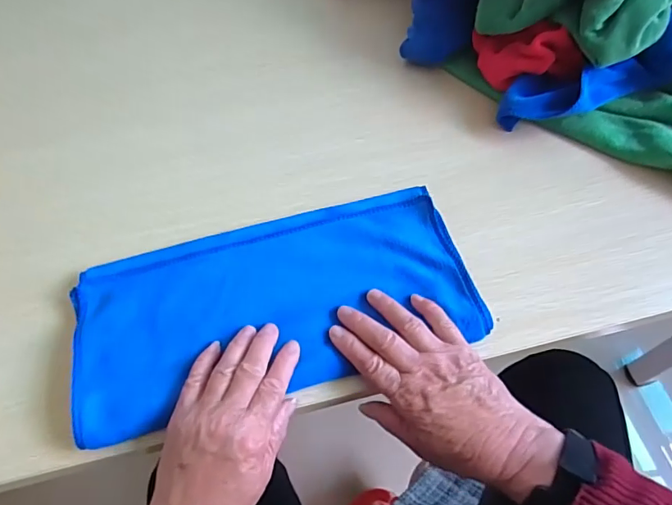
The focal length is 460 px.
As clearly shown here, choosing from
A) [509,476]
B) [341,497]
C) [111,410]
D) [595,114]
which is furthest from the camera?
[341,497]

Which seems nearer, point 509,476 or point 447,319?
point 509,476

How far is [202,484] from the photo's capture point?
0.31m

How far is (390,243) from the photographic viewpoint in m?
0.42

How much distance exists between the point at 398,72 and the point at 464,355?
1.283 feet

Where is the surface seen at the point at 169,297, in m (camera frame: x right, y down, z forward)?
(-0.146, 0.039, 0.404)

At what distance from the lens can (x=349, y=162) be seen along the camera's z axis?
1.710 ft

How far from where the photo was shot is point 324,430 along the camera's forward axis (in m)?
1.10

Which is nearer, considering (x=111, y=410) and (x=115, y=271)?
(x=111, y=410)

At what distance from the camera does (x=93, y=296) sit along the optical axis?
0.41m

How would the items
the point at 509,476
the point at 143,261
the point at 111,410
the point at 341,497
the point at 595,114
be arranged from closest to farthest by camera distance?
the point at 509,476 → the point at 111,410 → the point at 143,261 → the point at 595,114 → the point at 341,497

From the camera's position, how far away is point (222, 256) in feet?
1.40

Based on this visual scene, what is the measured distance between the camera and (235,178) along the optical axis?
545mm

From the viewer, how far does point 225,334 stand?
386 millimetres

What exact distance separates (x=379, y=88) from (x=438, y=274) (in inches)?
11.41

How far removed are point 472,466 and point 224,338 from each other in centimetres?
21.2

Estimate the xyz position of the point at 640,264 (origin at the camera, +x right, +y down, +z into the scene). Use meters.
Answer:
(0.283, 0.011, 0.430)

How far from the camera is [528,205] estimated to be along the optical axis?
1.519 feet

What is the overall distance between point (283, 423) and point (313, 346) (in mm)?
63

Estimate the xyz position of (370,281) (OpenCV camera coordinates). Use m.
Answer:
(0.030, 0.025, 0.404)

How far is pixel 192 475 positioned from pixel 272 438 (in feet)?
0.20

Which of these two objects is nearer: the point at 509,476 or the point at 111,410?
the point at 509,476

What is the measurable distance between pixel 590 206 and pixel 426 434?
28.9 centimetres
